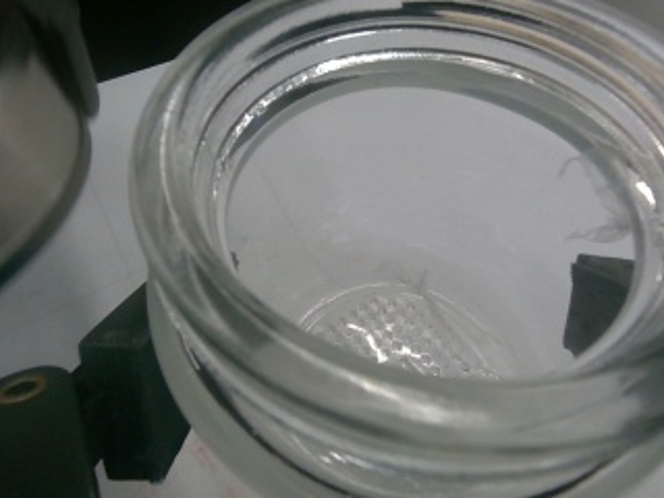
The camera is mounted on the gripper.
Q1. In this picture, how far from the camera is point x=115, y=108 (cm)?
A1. Its depth is about 40.1cm.

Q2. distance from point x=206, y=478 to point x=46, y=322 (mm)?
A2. It comes to 133mm.

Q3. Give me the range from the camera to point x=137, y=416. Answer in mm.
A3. Depth: 68mm.

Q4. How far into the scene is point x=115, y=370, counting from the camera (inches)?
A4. About 2.6in from the camera.

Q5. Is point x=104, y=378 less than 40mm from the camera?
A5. No.

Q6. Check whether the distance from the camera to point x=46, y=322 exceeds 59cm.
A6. No.

